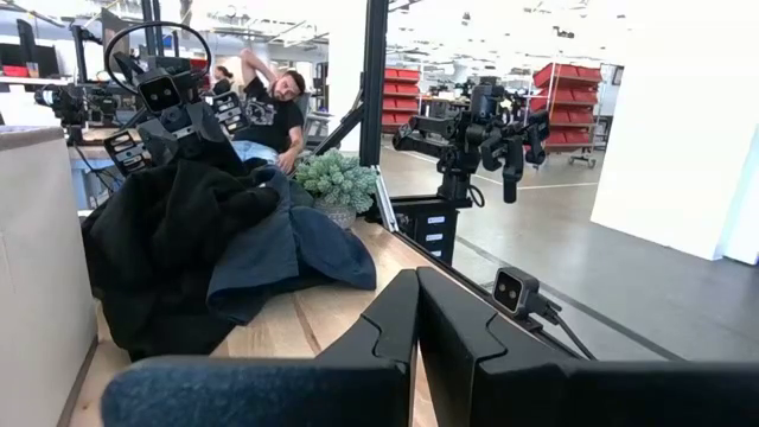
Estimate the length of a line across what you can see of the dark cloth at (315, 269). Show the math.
Actual size ≈ 16.8 cm
Edge pixels: (236, 236), (360, 288)
Size in the image = sqrt((360 - 236)^2 + (288 - 236)^2) = 134 px
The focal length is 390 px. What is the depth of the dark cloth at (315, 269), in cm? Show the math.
Depth = focal length * actual size / size in the image = 390 * 16.8 / 134 = 48.9 cm
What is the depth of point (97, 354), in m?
0.348
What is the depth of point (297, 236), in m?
0.490
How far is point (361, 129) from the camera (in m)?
0.804
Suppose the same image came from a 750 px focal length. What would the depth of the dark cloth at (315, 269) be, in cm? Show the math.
Depth = focal length * actual size / size in the image = 750 * 16.8 / 134 = 94.0 cm
